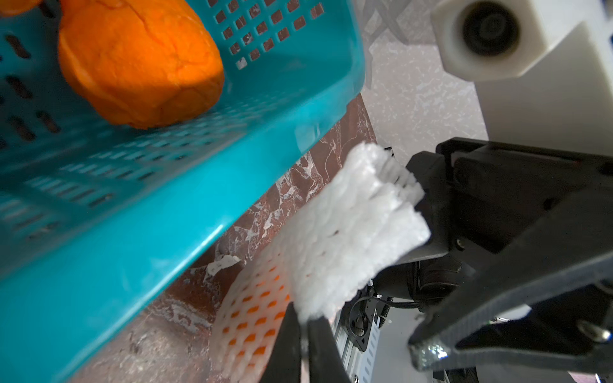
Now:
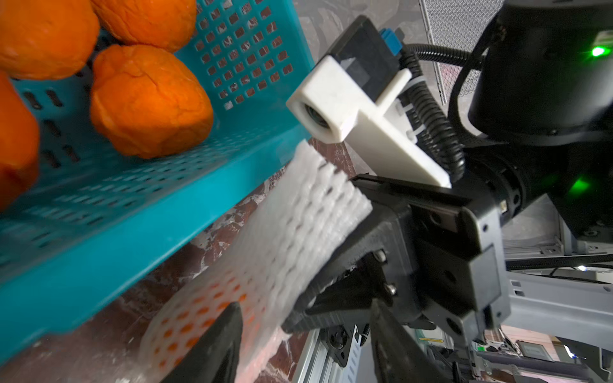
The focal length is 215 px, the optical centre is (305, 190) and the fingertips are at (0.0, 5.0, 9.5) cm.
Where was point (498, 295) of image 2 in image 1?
out of view
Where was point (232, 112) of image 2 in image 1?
[247, 71]
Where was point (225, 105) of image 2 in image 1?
[238, 63]
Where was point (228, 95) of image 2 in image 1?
[241, 50]
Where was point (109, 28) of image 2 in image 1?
out of view
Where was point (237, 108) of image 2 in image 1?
[252, 67]
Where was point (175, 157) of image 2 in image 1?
[178, 127]
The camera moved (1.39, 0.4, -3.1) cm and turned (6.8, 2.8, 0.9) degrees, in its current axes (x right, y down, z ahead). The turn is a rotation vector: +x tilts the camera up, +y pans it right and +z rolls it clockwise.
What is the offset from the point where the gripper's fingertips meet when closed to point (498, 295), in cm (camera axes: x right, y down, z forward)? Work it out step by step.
In image 1: out of view, so can't triangulate
Depth by eye ≈ 9.8 cm
Right of the camera ≈ 8.8 cm
Down from the camera ≈ 4.5 cm
Offset = (right, down, depth) − fingertips = (8.8, 4.5, 9.8) − (0.0, 5.0, 9.5) = (8.8, -0.5, 0.3) cm
Between the fingers? no
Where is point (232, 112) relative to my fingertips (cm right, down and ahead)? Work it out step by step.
In image 1: (247, 71)
Lens distortion: small, but non-square pixels can throw off triangulation
Depth by eye ≈ 21.1 cm
Right of the camera ≈ -7.1 cm
Down from the camera ≈ -7.2 cm
Offset = (right, down, depth) − fingertips = (-7.1, -7.2, 21.1) − (0.0, 5.0, 9.5) = (-7.1, -12.2, 11.6) cm
Between the fingers? no
